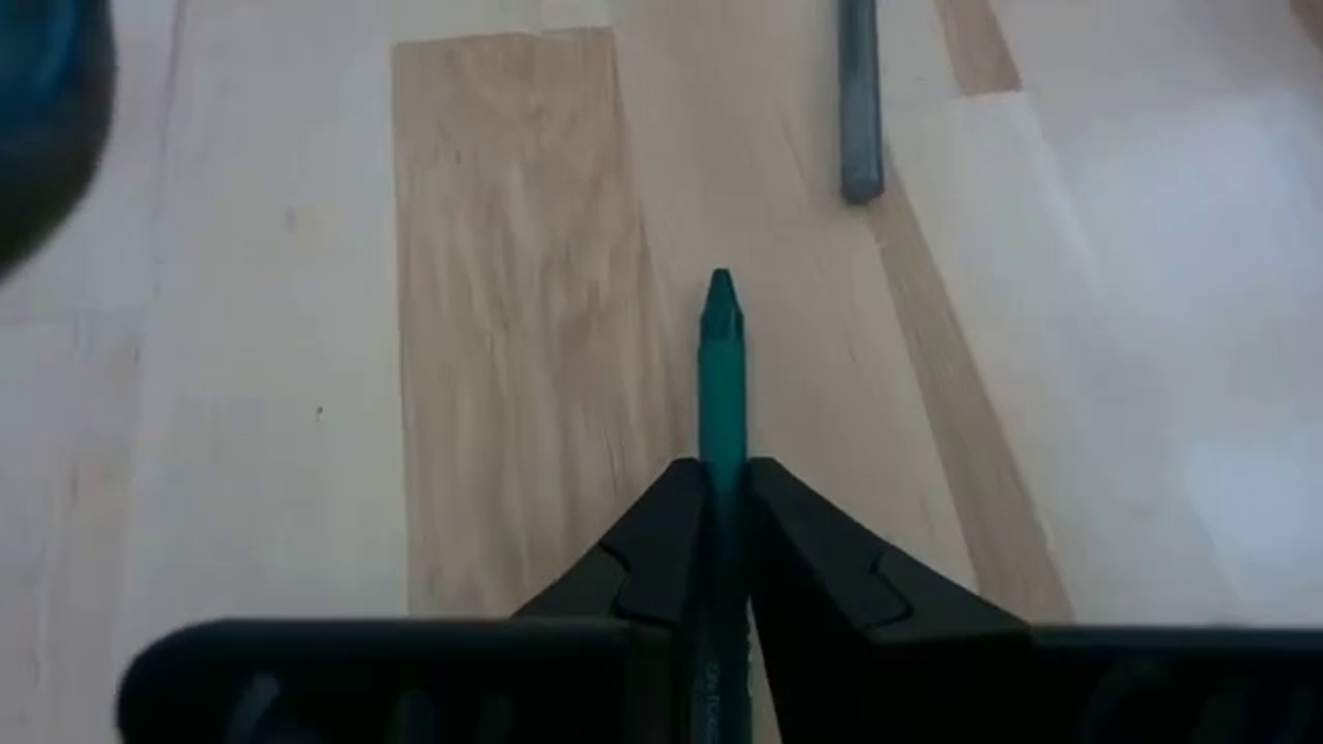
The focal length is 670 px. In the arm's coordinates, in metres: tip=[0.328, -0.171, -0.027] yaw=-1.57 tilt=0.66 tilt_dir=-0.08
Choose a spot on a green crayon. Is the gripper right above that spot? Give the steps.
Green crayon: at (718, 352)
Where the gripper would land: (728, 496)
Offset right in the picture ≈ -0.005 m
Offset up in the picture ≈ 0.015 m
Picture right, in the arm's axes = (cos(yaw), sin(yaw)) = (cos(-1.57), sin(-1.57)) = (0.001, -1.000)
Picture up, in the arm's axes = (-sin(yaw), cos(yaw)) = (1.000, 0.001)
Move = offset right × picture right + offset up × picture up = -0.005 × (0.001, -1.000) + 0.015 × (1.000, 0.001) = (0.015, 0.005) m
Goal = tip + move = (0.328, -0.171) + (0.015, 0.005) = (0.343, -0.166) m
Length of the move = √(0.015² + 0.005²) = 0.016 m
Lined up (within 0.02 m)? 0.016 < 0.02, so yes
